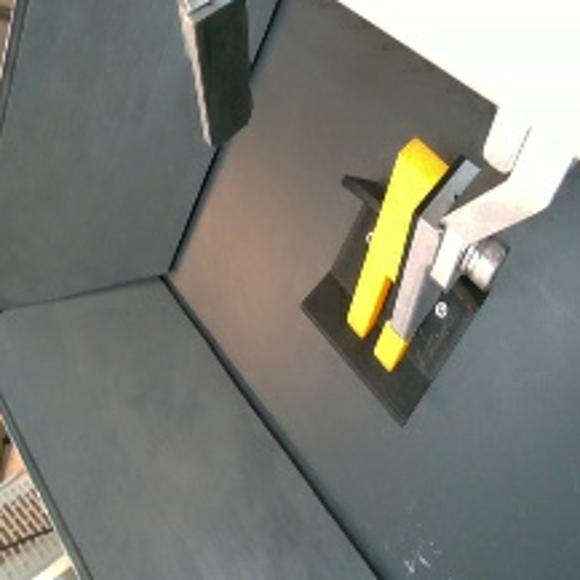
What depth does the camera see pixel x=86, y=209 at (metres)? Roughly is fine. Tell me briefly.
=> Along the camera's viewing axis, pixel x=86, y=209 is 0.47m out.
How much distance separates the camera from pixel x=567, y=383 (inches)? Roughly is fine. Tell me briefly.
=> In this image, the depth of pixel x=567, y=383 is roughly 12in.
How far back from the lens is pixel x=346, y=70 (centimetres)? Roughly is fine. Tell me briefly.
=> The z-distance from the camera to pixel x=346, y=70 is 38cm.
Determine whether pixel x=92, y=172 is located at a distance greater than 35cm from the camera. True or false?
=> true
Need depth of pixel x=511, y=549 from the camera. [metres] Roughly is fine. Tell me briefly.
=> The depth of pixel x=511, y=549 is 0.35m.
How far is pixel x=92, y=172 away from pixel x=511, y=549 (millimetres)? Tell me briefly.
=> The direct distance between pixel x=92, y=172 and pixel x=511, y=549 works out to 491mm.
